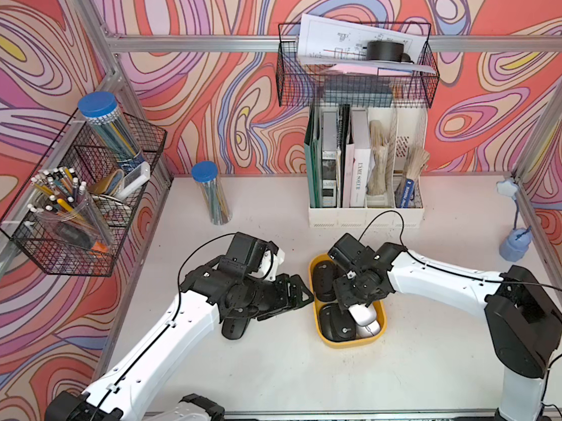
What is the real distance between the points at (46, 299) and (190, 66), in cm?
64.0
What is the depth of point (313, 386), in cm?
82.3
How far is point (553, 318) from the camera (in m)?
0.51
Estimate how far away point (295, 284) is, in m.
0.71
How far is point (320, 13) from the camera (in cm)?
88.7
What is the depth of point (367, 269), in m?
0.66
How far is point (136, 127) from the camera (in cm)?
85.6
